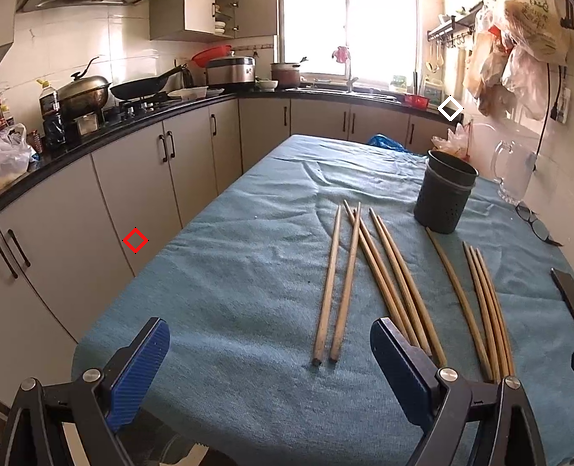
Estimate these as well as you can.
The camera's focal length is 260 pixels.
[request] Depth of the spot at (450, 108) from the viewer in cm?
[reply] 136.5 cm
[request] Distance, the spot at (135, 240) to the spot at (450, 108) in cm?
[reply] 202.3 cm
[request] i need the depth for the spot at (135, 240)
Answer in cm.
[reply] 93.1 cm
